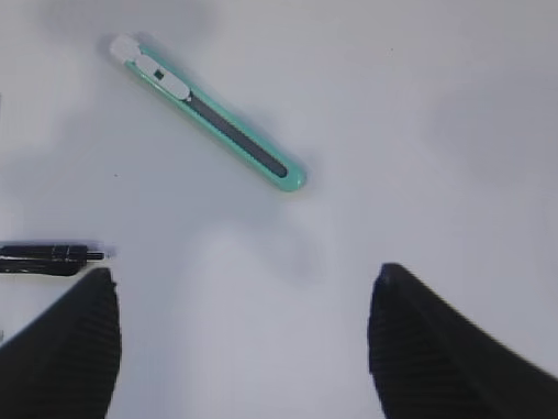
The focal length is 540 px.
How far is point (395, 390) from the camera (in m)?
0.104
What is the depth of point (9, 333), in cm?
28.5
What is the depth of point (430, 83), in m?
0.306
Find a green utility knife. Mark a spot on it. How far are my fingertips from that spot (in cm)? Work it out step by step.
Where the fingertips would meet: at (241, 281), depth ≈ 12.1 cm
Green utility knife: at (243, 140), depth ≈ 29.2 cm
Ahead = object depth − fingertip depth = 29.2 − 12.1 = 17.1 cm
Right of the fingertips ≈ -0.1 cm
Down from the fingertips ≈ -4.1 cm
Straight-line distance = √(ahead² + right² + down²) = √(17.1² + (-0.1)² + (-4.1)²) = 17.6 cm
